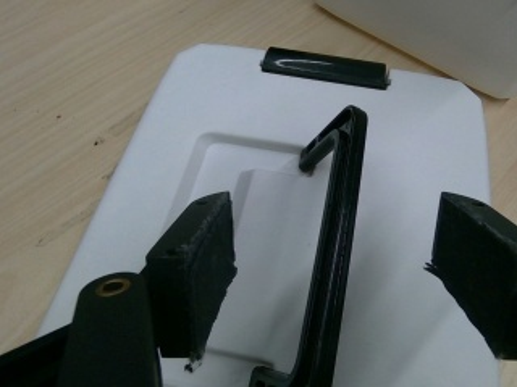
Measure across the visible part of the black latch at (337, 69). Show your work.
Actual size ≈ 6.7 cm
Edges: (264, 58), (387, 77)
Apparent size = √((387 − 264)² + (77 − 58)²) = 124 px
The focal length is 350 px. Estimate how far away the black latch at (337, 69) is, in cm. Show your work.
Depth = focal length × actual size ÷ apparent size = 350 × 6.7 ÷ 124 = 18.9 cm
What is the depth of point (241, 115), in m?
0.179
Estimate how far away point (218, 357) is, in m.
0.135
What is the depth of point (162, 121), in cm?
17.7
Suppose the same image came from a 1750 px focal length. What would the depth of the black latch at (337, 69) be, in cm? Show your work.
Depth = focal length × actual size ÷ apparent size = 1750 × 6.7 ÷ 124 = 94.6 cm
